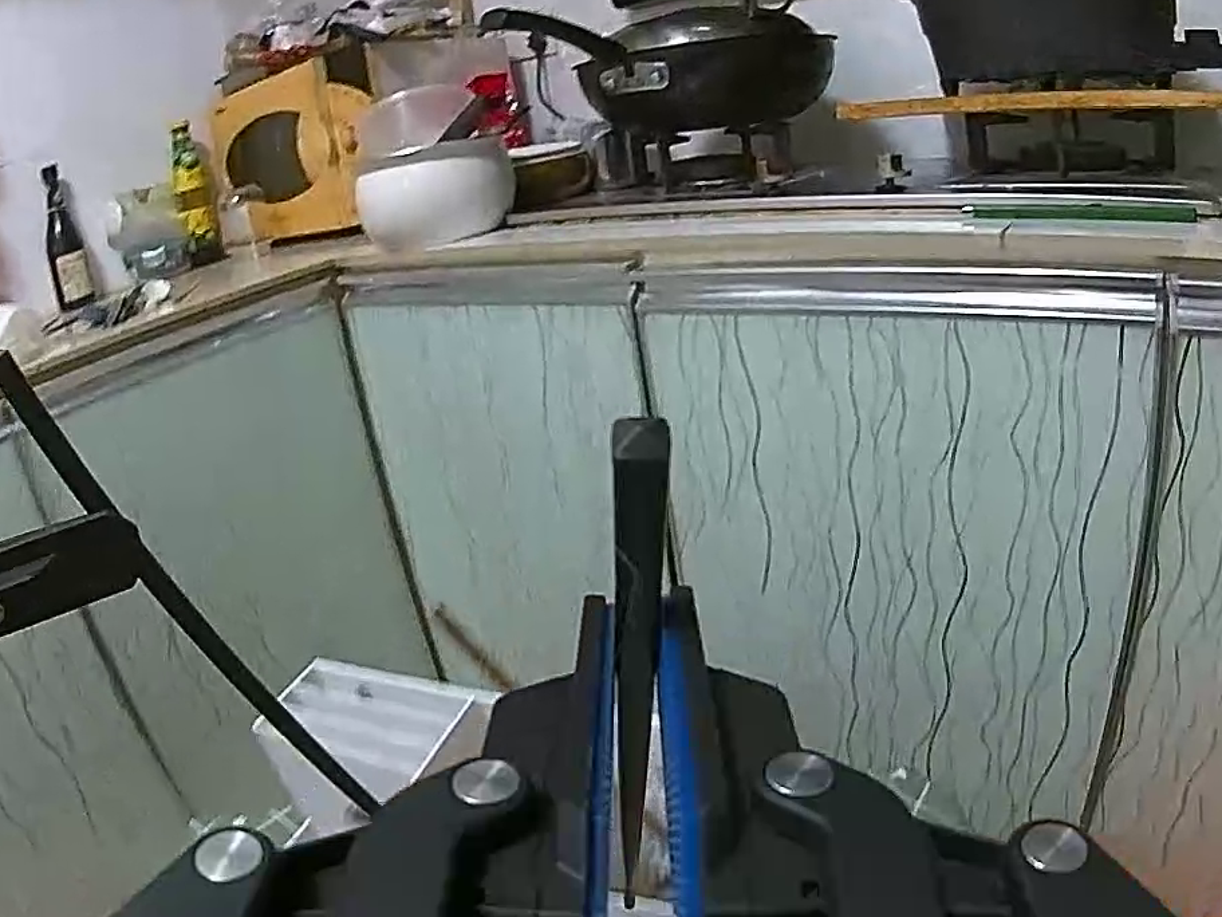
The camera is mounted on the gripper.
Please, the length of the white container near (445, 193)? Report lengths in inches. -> 7.2 inches
